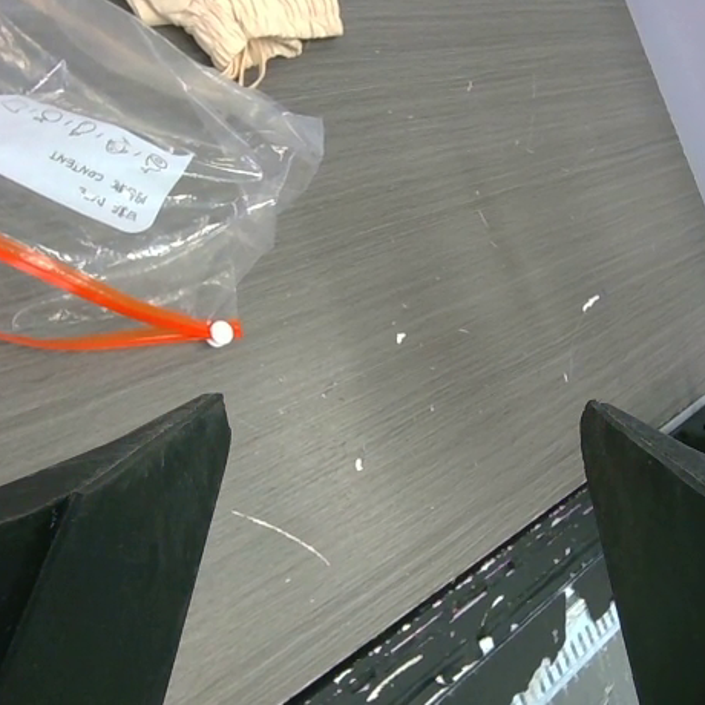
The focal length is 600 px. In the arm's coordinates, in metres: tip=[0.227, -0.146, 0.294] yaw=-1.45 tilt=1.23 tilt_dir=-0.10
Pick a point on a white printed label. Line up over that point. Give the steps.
White printed label: at (80, 161)
Going straight down, the gripper lands at: (178, 470)
Offset right in the image ≈ -0.082 m
Offset up in the image ≈ 0.140 m
Image right, in the arm's axes = (cos(yaw), sin(yaw)) = (cos(-1.45), sin(-1.45)) = (0.121, -0.993)
Image up, in the arm's axes = (-sin(yaw), cos(yaw)) = (0.993, 0.121)
Move = offset right · image right + offset up · image up = -0.082 · (0.121, -0.993) + 0.140 · (0.993, 0.121) = (0.129, 0.098) m
Target = tip + move = (0.227, -0.146) + (0.129, 0.098) = (0.356, -0.048) m
Distance to move = √(0.129² + 0.098²) = 0.162 m
Lined up to begin with (within 0.02 m)? 0.162 ≥ 0.02, so no
